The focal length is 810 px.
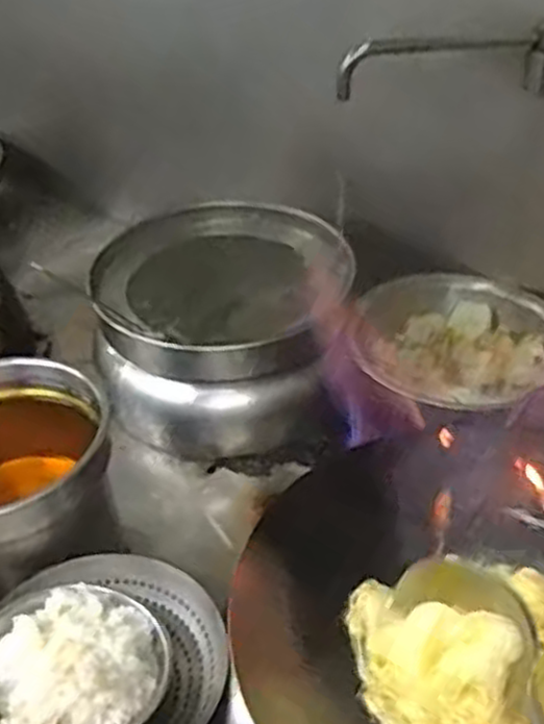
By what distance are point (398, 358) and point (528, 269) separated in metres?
0.220

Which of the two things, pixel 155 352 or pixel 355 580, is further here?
pixel 155 352

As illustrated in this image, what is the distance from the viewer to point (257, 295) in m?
1.055

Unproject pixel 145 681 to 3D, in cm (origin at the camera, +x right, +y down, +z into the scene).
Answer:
(-11.5, 29.2, 70.2)

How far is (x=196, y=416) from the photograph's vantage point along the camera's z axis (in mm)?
1067

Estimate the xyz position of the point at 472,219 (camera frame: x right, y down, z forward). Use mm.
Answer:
(274, -185, 1125)

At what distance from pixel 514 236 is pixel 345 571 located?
23.83 inches

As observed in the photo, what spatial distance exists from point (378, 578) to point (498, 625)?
0.453 feet

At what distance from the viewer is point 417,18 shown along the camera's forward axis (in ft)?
3.407

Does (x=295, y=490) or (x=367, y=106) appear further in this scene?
(x=367, y=106)

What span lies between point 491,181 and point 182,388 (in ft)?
1.598

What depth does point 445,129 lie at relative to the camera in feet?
3.556

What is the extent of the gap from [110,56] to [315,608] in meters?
1.200

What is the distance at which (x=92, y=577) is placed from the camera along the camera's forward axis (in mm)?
793

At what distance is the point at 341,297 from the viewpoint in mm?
1028

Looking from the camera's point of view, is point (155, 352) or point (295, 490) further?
point (155, 352)

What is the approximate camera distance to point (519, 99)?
3.398ft

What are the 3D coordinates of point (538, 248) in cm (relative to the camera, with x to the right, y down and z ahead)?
(37.0, -14.9, 113.5)

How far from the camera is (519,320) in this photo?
1159 millimetres

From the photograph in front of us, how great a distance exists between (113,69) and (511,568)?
4.007ft

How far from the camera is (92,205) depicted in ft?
5.313
